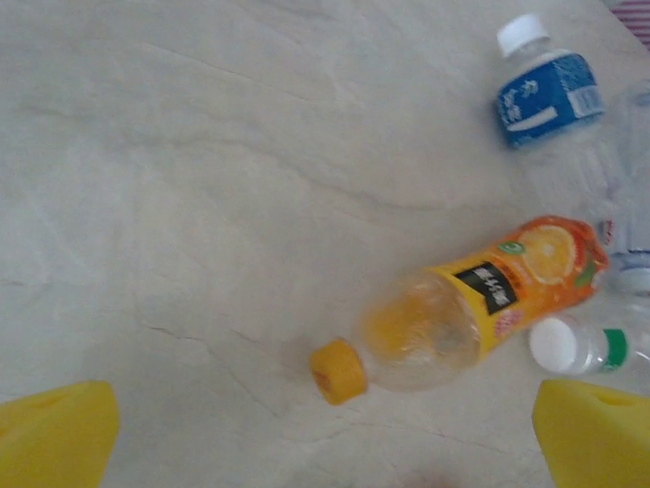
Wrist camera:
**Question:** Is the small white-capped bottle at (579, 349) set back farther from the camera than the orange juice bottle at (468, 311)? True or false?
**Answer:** True

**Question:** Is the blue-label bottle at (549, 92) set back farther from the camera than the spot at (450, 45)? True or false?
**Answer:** False

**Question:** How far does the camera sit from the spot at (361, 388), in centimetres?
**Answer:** Maybe 20.7 centimetres.

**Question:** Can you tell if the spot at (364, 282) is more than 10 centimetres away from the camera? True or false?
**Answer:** True

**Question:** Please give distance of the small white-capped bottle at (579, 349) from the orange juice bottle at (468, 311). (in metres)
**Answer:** roughly 0.104 metres

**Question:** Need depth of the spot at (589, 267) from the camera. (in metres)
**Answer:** Approximately 0.259 metres.

